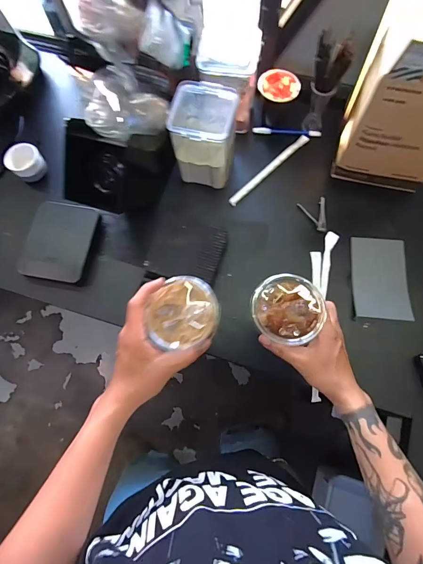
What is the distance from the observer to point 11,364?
62.01 inches

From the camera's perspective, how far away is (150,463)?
0.859 meters

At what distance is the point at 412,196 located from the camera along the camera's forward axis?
66.9 centimetres

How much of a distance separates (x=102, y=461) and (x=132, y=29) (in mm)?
558

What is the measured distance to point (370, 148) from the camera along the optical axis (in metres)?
0.586

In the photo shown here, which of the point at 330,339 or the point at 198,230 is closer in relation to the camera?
the point at 330,339

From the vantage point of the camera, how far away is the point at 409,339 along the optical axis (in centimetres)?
59.5

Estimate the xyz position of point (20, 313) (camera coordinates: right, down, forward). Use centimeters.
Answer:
(-94.2, 15.5, 163.0)

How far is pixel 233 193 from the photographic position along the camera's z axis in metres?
0.702

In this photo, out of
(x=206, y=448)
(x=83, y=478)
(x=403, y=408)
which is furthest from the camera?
(x=206, y=448)

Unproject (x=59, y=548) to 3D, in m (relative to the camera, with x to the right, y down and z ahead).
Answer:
(-0.157, 0.274, 0.339)

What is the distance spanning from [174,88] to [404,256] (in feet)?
1.742

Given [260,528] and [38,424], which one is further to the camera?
[38,424]

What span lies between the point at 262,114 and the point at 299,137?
0.097m

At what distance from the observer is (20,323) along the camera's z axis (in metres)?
1.618

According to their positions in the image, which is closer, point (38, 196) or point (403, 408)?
point (403, 408)

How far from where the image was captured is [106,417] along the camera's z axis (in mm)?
390

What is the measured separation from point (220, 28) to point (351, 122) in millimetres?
365

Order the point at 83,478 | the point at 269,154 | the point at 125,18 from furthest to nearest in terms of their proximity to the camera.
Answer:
the point at 269,154
the point at 125,18
the point at 83,478

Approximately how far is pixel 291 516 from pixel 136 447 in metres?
1.202

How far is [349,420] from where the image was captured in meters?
0.423

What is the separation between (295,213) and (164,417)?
1125mm

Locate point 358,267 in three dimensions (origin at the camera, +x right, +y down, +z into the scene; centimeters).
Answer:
(28.3, -2.8, 63.7)
